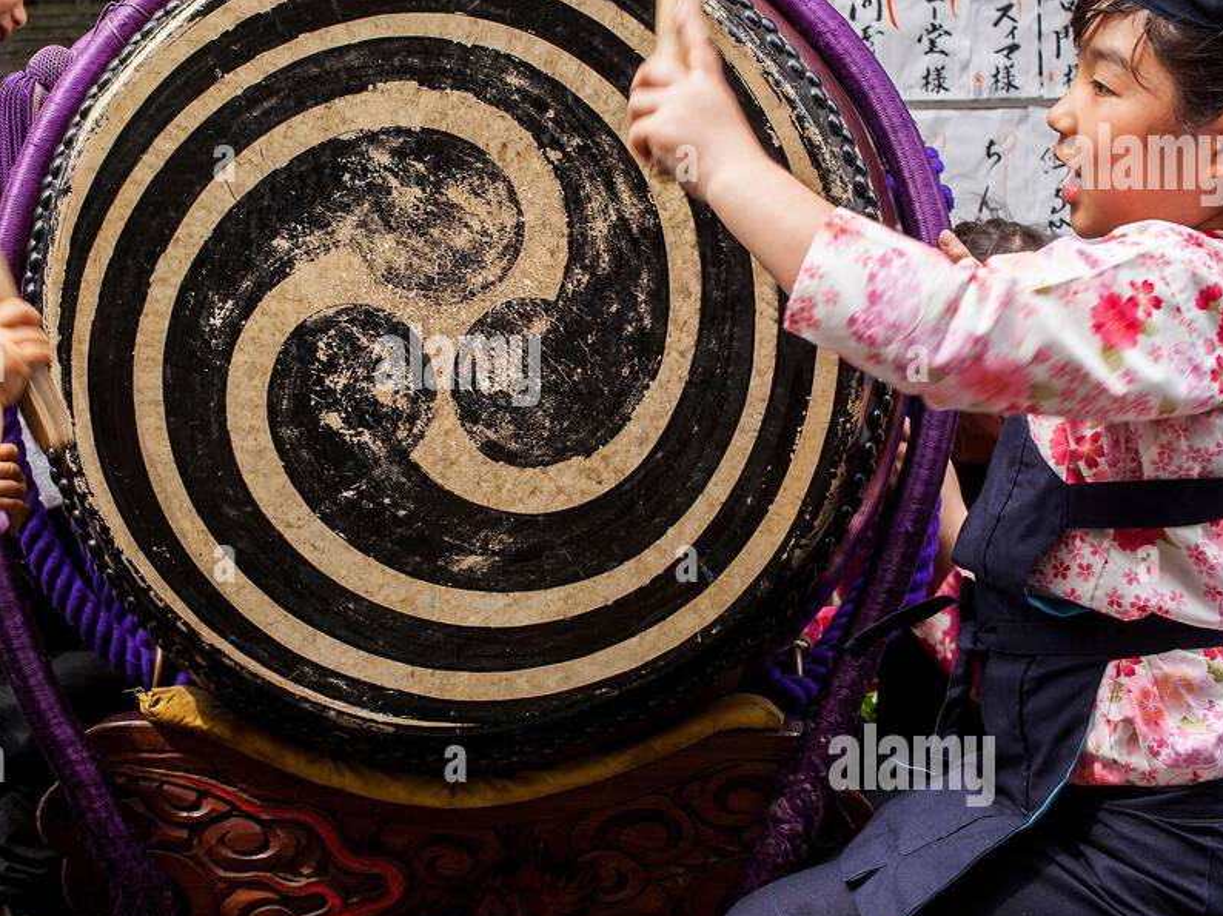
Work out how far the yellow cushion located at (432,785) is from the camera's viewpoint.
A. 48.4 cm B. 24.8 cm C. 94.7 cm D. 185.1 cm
D
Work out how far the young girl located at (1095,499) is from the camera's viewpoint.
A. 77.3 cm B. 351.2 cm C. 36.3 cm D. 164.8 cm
D
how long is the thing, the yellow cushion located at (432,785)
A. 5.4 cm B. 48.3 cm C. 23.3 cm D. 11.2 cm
B
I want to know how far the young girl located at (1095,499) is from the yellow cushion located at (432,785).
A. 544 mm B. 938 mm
A
